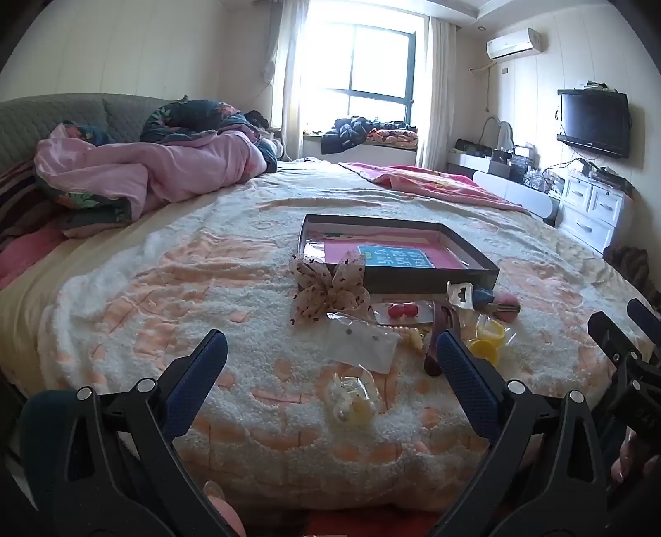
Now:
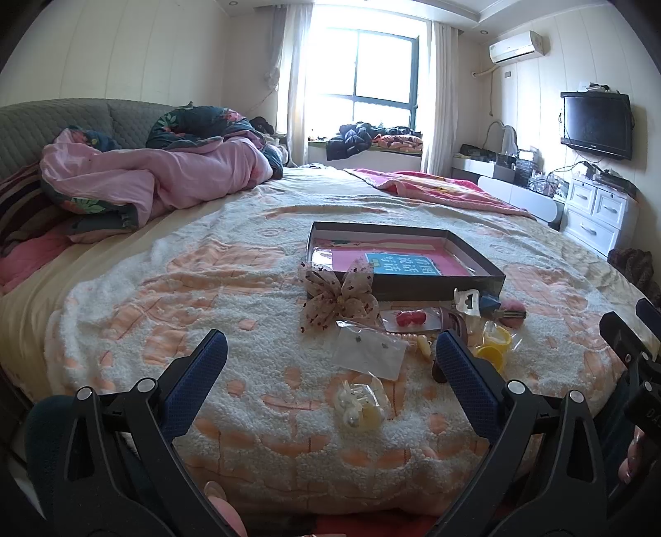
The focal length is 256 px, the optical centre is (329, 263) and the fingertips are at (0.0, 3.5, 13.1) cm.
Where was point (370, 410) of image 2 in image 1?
[360, 403]
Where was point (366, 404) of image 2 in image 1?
[356, 397]
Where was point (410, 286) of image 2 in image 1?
[403, 279]
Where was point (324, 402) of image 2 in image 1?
[314, 395]
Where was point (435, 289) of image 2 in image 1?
[428, 282]
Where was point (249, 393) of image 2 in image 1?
[239, 386]
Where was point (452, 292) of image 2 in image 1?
[445, 285]
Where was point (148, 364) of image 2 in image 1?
[139, 357]
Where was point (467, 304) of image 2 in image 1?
[460, 297]
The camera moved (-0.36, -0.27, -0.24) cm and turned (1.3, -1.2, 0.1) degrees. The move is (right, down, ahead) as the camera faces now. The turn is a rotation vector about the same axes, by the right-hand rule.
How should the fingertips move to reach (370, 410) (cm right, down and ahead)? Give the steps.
In image 1: (360, 403)
Lens distortion: too large to triangulate
Depth by eye ≈ 16.2 cm
Right of the camera ≈ 2.9 cm
Down from the camera ≈ 10.7 cm
From the fingertips = (right, down, depth) - fingertips = (2.9, 10.7, 16.2) - (0.0, 3.5, 13.1) = (2.9, 7.2, 3.1) cm
Between the fingers? no
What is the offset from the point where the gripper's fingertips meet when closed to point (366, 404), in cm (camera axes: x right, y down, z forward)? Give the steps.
In image 1: (356, 397)
Lens distortion: too large to triangulate
Depth by eye ≈ 16.7 cm
Right of the camera ≈ 2.7 cm
Down from the camera ≈ 10.5 cm
From the fingertips = (right, down, depth) - fingertips = (2.7, 10.5, 16.7) - (0.0, 3.5, 13.1) = (2.7, 7.0, 3.6) cm
Between the fingers? no
